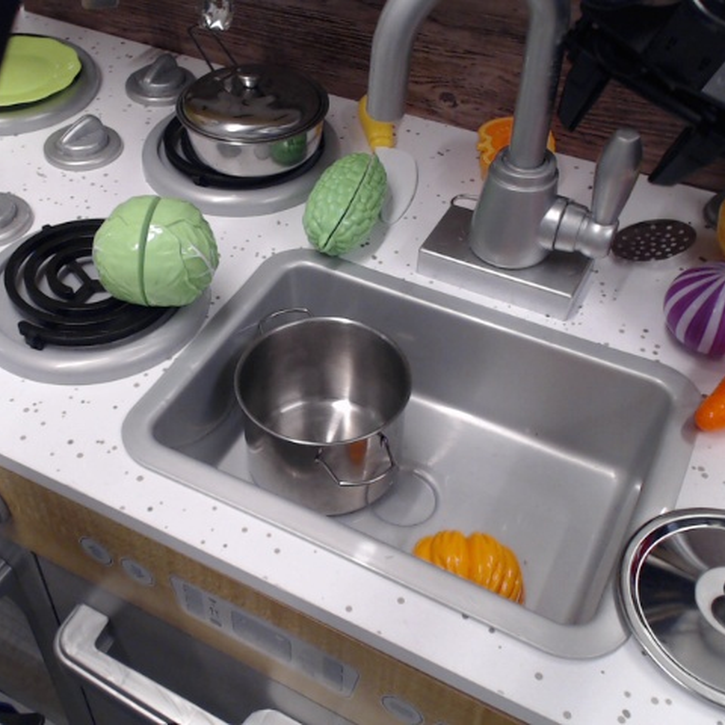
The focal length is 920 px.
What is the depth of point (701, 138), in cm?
42.8
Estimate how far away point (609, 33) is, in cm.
42.0
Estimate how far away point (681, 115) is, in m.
0.437
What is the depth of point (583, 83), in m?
0.446
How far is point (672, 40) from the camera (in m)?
0.395
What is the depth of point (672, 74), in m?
0.411
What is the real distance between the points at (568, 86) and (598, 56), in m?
0.024
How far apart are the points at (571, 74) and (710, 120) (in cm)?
6.8
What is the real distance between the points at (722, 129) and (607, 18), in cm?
7.4
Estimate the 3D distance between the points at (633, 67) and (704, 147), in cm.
5.1
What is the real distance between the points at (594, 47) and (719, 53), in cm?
6.4
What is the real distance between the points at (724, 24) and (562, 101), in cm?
10.8
